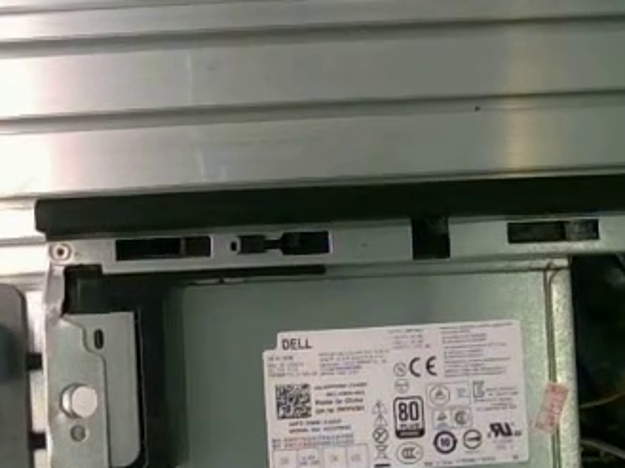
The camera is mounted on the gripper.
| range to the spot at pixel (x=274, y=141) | 38.8 centimetres |
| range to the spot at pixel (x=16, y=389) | 35.7 centimetres |
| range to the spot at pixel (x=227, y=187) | 38.3 centimetres |
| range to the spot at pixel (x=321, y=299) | 22.2 centimetres |
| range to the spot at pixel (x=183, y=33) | 39.1 centimetres |
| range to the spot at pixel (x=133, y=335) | 20.5 centimetres |
